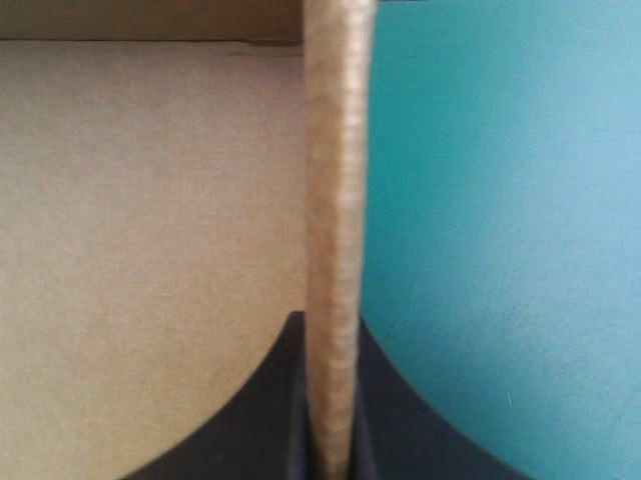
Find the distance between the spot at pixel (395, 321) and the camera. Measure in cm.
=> approximately 40.9 centimeters
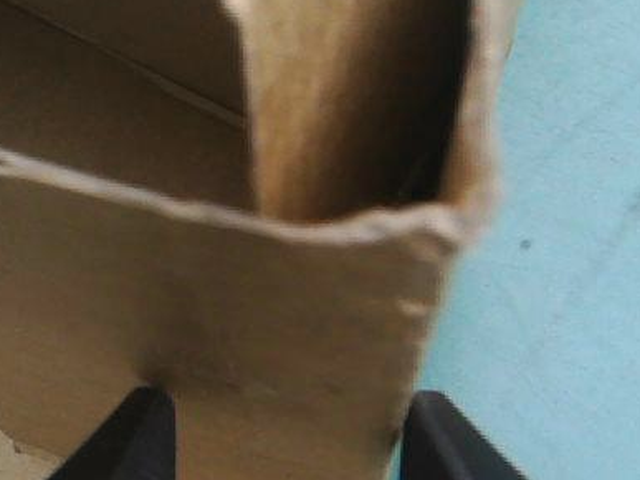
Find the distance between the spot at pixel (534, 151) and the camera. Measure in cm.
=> approximately 27.2 centimeters
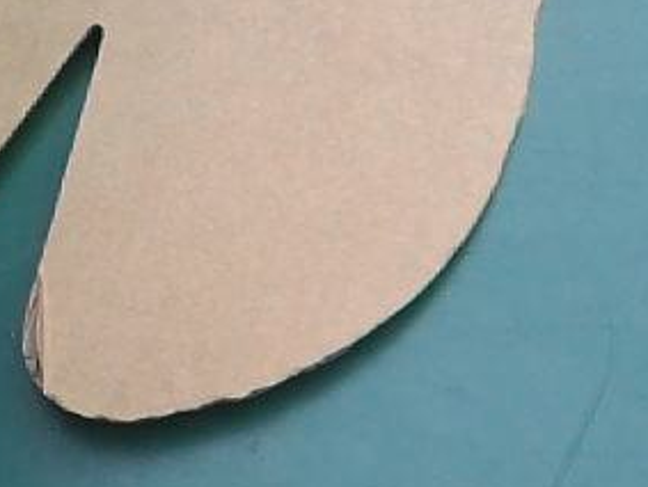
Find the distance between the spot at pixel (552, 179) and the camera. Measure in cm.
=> approximately 25.5 centimeters
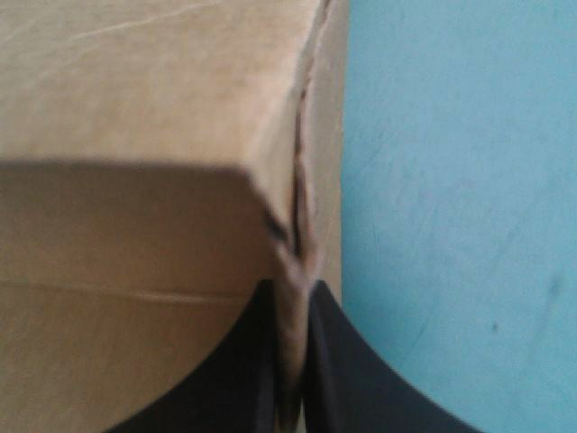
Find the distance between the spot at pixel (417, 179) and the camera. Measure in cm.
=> approximately 24.4 centimeters
